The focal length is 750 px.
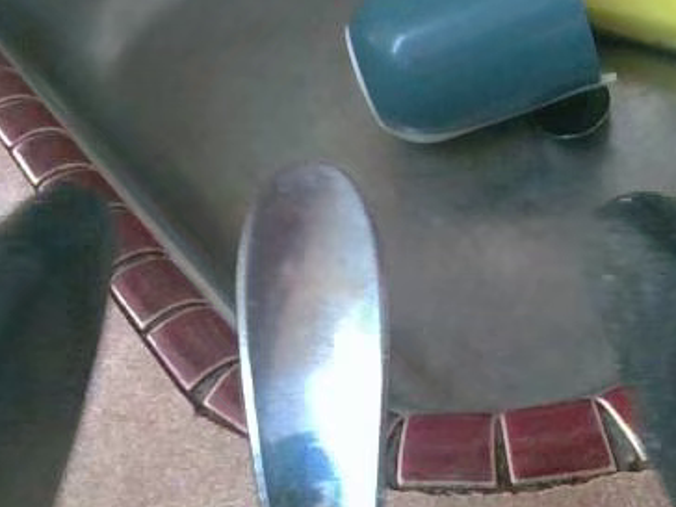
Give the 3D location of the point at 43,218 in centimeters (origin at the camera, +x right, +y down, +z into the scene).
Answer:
(-3.3, -0.4, 8.1)

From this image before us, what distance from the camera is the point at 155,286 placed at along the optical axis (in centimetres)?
17.4

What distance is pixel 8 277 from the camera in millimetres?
70

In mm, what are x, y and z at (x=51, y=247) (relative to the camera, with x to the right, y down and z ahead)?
(-30, -1, 77)

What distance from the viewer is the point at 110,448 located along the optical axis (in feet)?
0.53

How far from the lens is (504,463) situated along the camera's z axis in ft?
0.44

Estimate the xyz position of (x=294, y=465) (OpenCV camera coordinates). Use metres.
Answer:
(-0.006, 0.026, 0.097)

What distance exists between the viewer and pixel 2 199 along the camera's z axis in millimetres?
202

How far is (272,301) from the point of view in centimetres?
10.9

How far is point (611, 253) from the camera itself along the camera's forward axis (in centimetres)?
9.3

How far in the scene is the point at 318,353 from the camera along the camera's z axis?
0.345ft

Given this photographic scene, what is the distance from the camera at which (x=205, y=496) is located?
0.501 feet
